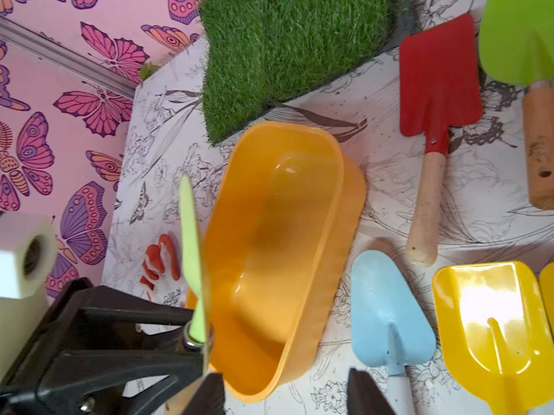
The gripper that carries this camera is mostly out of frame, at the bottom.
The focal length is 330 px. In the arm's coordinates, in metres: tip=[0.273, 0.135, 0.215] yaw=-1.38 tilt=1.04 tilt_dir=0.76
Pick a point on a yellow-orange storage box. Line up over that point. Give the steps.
Yellow-orange storage box: at (282, 247)
Spot straight below the gripper: (477, 359)
Offset right in the image ≈ -0.183 m
Offset up in the image ≈ 0.101 m
Image right, in the arm's axes = (cos(yaw), sin(yaw)) = (cos(-1.38), sin(-1.38)) = (0.190, -0.982)
Image up, in the arm's axes = (-sin(yaw), cos(yaw)) = (0.982, 0.190)
Move = offset right × image right + offset up × image up = -0.183 × (0.190, -0.982) + 0.101 × (0.982, 0.190) = (0.064, 0.199) m
Goal = tip + move = (0.273, 0.135) + (0.064, 0.199) = (0.337, 0.334) m
Length of the move = √(0.064² + 0.199²) = 0.209 m
Lined up already (within 0.02 m)? 0.209 ≥ 0.02, so no
